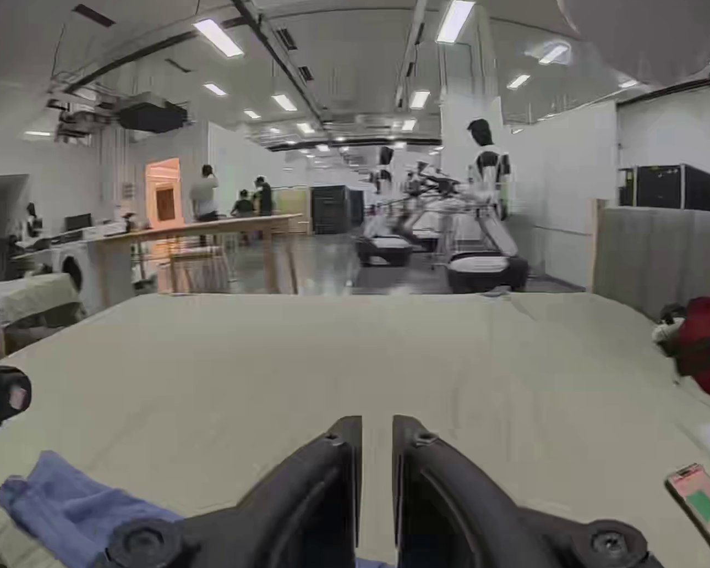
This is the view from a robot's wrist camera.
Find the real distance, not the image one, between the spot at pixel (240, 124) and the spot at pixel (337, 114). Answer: 2.78 m
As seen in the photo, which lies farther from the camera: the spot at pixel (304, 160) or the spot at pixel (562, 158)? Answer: the spot at pixel (304, 160)
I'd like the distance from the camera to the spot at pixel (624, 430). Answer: 0.31 m
